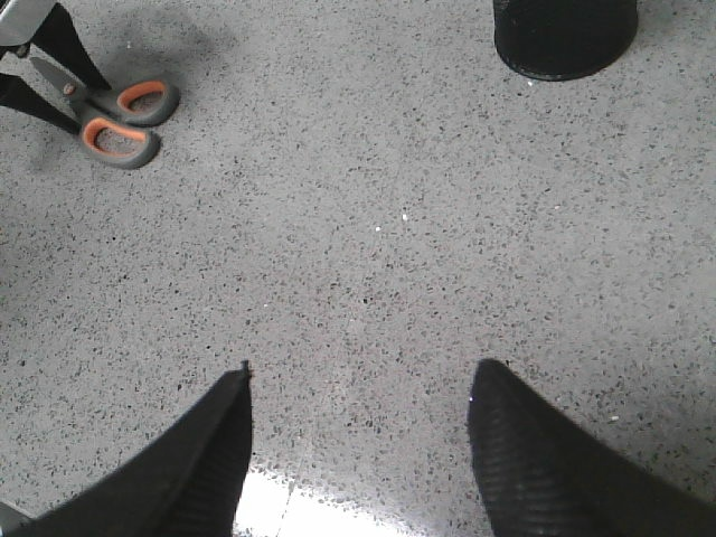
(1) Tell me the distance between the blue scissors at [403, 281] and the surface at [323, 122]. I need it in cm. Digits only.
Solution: blue scissors not found
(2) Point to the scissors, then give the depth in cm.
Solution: [119, 123], 41.9 cm
